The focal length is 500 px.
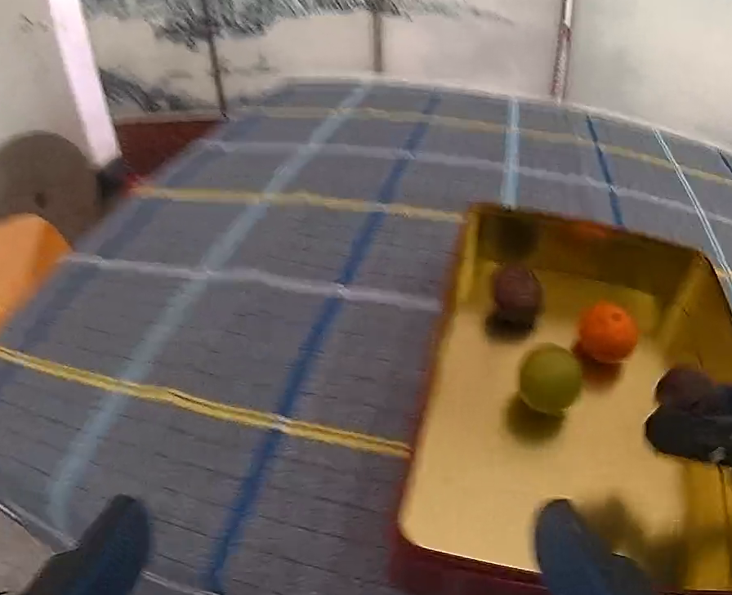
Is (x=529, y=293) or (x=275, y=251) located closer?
(x=529, y=293)

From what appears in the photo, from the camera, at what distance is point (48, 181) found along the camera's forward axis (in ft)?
4.578

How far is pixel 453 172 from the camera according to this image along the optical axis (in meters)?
0.479

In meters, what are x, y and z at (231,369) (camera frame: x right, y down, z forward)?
(-0.081, 0.042, 0.294)

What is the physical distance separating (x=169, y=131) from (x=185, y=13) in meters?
0.451

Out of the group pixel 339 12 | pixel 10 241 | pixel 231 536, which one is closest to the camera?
pixel 231 536

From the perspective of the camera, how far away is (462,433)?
0.257 m

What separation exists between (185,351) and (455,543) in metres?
0.200

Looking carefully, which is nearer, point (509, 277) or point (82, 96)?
point (509, 277)

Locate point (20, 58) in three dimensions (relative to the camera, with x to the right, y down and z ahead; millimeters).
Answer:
(-1117, -845, 1243)

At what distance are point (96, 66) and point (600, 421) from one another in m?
1.858

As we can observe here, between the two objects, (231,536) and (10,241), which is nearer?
(231,536)

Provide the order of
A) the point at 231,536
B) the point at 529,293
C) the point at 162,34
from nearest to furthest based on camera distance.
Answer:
the point at 231,536 → the point at 529,293 → the point at 162,34

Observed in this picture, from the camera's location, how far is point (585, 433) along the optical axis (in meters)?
0.254

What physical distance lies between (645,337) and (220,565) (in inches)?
11.80

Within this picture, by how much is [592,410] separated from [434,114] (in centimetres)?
45.0

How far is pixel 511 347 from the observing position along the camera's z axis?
0.996 ft

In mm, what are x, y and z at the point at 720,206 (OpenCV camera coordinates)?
(404, -117, 463)

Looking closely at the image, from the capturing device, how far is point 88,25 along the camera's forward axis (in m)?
1.362

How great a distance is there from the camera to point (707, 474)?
8.93 inches

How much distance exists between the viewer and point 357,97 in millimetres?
658

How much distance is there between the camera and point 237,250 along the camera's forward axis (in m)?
0.387

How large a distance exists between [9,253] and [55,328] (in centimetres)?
55.8
